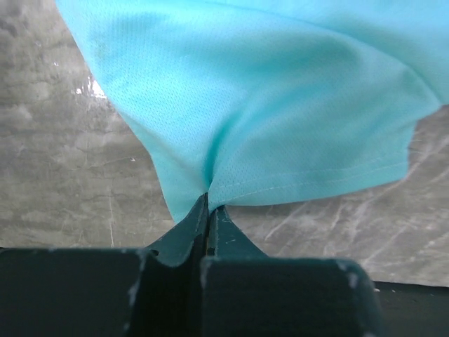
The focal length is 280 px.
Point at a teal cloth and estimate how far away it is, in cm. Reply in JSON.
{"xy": [262, 102], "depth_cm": 13.7}
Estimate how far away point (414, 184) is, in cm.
15.8
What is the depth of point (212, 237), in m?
0.091
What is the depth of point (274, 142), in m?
0.145
